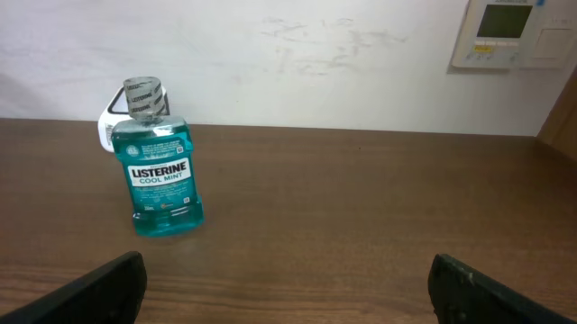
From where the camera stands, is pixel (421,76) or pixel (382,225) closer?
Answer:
For pixel (421,76) versus pixel (382,225), closer to the camera is pixel (382,225).
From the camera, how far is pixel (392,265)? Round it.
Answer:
The camera is separated from pixel (392,265) by 31 cm.
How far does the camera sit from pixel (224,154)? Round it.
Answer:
From where the picture was taken, pixel (224,154) is about 52 cm away.
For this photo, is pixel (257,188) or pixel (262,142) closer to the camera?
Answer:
Between pixel (262,142) and pixel (257,188), the nearer to the camera turns out to be pixel (257,188).
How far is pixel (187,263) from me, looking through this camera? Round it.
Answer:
The estimated depth of pixel (187,263) from the camera is 30 cm.
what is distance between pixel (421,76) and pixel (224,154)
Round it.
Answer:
A string stretched from pixel (421,76) to pixel (224,154) would measure 41 cm.
